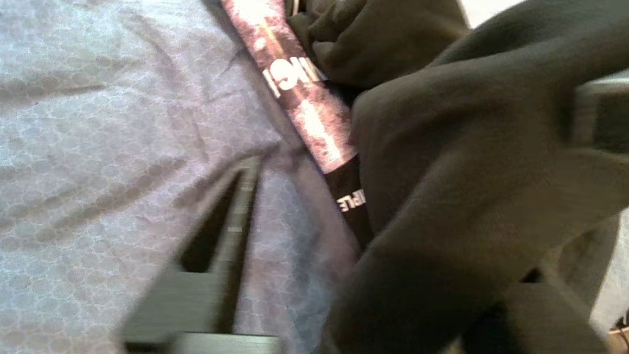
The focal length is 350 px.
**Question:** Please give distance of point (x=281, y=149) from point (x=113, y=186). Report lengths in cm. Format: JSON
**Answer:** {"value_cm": 9.5}

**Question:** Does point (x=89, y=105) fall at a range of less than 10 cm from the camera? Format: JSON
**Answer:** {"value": false}

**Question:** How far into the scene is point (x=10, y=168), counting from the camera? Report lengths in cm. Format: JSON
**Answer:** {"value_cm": 15.7}

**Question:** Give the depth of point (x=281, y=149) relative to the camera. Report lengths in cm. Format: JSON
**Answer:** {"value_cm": 22.2}

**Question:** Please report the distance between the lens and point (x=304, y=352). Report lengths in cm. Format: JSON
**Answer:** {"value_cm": 18.6}

